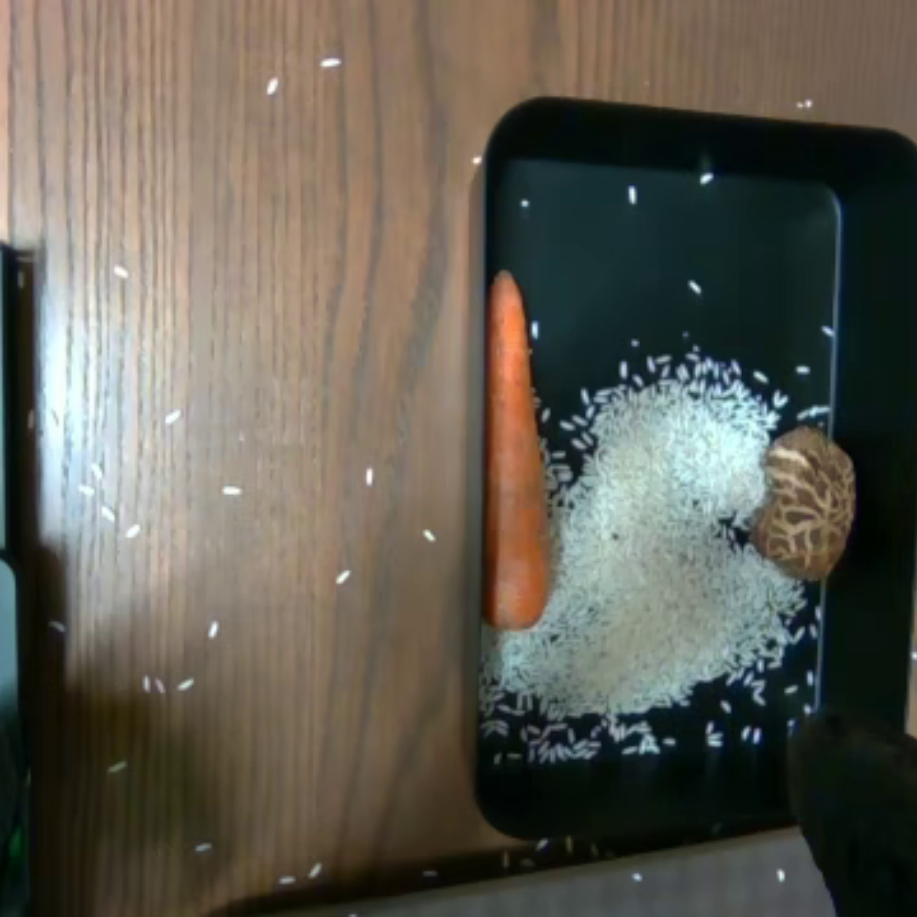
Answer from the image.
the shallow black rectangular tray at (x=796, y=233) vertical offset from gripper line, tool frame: 0.5 centimetres up
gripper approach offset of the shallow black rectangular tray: 28.7 centimetres
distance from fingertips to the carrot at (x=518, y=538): 21.8 centimetres
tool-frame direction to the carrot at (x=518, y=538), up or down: down
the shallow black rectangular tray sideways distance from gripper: 16.7 centimetres to the right
